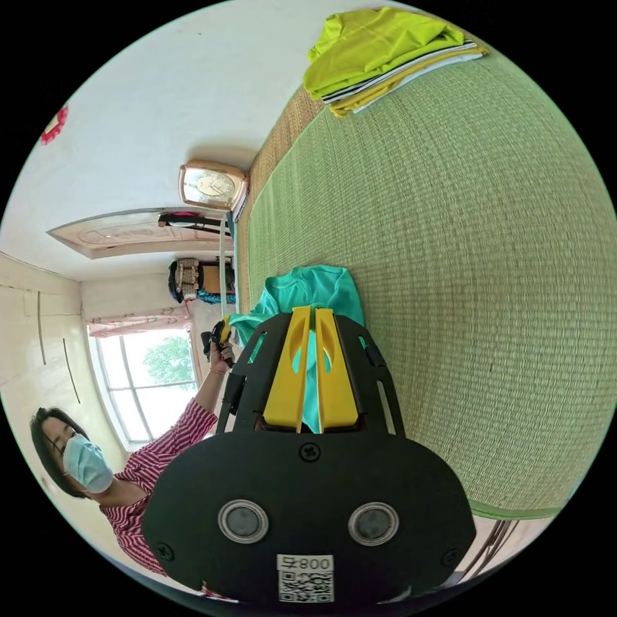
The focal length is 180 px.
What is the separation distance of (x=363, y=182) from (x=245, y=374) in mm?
292

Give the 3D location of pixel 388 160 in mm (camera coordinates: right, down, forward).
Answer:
(107, -207, 181)

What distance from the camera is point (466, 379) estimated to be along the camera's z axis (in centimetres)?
13.4

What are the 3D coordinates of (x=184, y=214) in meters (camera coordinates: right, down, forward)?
(-0.861, -0.671, 0.949)

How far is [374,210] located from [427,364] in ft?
0.691

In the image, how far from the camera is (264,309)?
571mm

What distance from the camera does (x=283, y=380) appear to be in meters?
0.072

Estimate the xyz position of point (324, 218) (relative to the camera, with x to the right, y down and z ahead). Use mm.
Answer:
(26, -177, 313)

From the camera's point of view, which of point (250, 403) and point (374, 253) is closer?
point (250, 403)

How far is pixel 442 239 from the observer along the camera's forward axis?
0.492 ft

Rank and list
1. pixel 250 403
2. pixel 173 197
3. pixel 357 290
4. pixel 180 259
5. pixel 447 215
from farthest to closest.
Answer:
pixel 180 259 > pixel 173 197 > pixel 357 290 > pixel 447 215 > pixel 250 403

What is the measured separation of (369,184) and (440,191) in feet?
0.365

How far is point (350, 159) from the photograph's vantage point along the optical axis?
9.28 inches

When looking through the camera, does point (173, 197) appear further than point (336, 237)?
Yes

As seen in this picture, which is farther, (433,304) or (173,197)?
(173,197)

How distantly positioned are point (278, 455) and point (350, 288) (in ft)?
0.774

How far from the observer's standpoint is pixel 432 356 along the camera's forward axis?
16.9 centimetres

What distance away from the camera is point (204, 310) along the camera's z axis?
2618 mm

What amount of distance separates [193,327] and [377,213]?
3.070 meters

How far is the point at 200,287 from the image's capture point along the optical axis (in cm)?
203.8

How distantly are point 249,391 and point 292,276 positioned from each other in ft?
1.024

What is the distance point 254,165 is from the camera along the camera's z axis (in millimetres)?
649

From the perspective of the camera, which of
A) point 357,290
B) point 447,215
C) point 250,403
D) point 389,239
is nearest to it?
point 250,403
